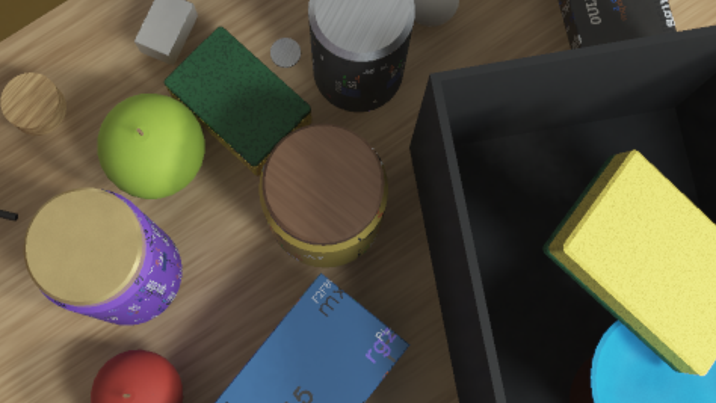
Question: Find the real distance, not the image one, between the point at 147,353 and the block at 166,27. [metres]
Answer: 0.232 meters

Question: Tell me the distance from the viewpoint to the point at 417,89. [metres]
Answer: 0.730 meters

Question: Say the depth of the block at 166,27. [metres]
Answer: 0.710 meters

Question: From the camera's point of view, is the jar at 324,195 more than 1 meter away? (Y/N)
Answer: N

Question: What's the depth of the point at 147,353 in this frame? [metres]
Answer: 0.652 meters

